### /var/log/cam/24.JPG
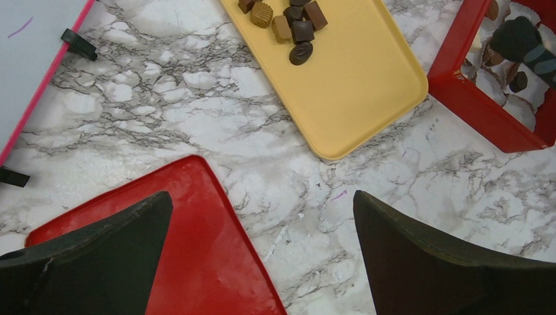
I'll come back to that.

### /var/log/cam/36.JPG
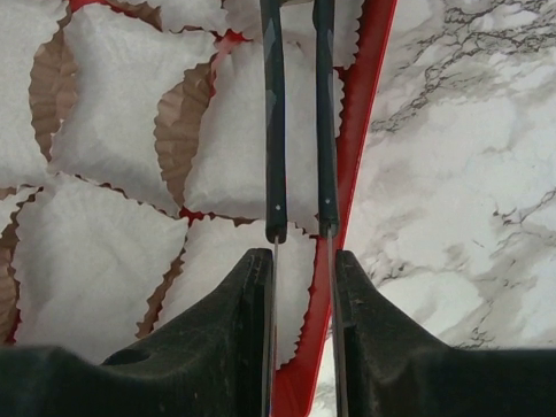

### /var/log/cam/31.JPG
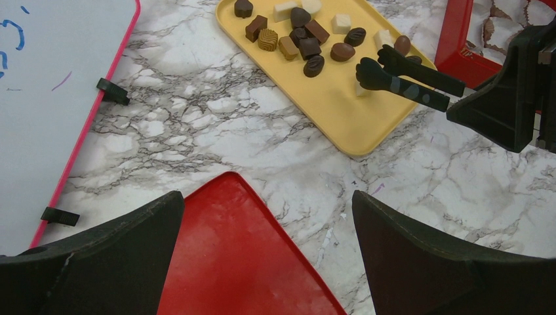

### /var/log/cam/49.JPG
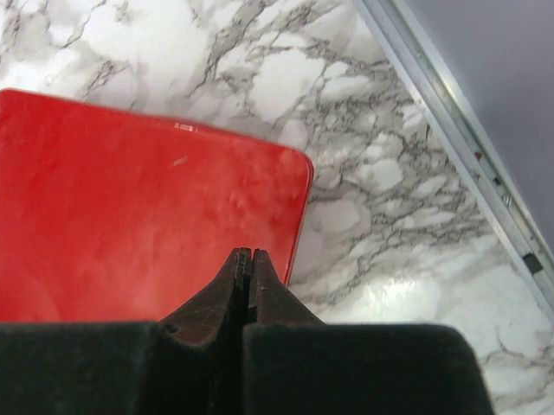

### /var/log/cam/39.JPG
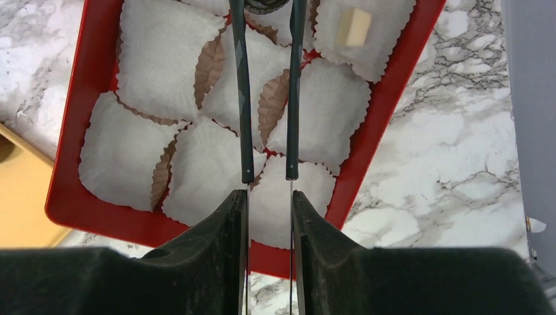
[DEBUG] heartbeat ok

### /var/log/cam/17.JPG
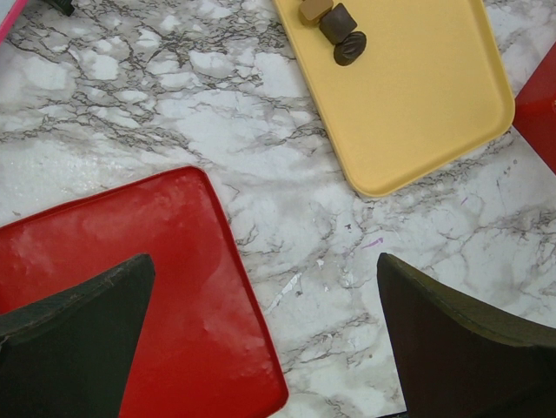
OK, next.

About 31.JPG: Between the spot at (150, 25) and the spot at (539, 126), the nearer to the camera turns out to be the spot at (539, 126).
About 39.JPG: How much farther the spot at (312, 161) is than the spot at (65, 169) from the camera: 48 mm.
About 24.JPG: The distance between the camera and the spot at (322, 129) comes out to 416 mm.
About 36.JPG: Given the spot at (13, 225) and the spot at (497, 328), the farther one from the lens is the spot at (497, 328).
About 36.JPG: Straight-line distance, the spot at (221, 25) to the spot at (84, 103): 69 mm.
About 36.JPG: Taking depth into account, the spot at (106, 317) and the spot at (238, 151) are 107 mm apart.
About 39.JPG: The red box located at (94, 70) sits 192 mm from the camera.
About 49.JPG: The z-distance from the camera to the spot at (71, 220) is 219 mm.
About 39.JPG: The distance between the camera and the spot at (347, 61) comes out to 219 mm.
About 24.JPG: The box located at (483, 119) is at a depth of 460 mm.
